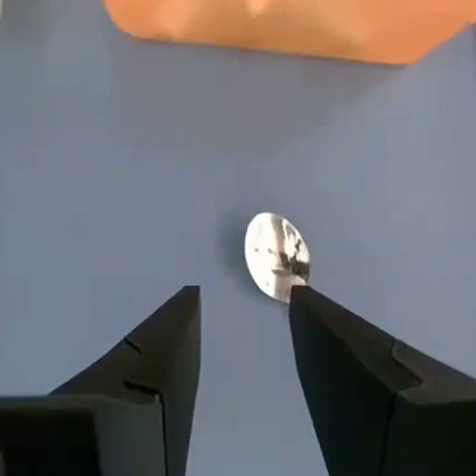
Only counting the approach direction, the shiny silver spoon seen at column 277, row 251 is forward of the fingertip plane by 10 cm.
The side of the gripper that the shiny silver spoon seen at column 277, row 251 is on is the right.
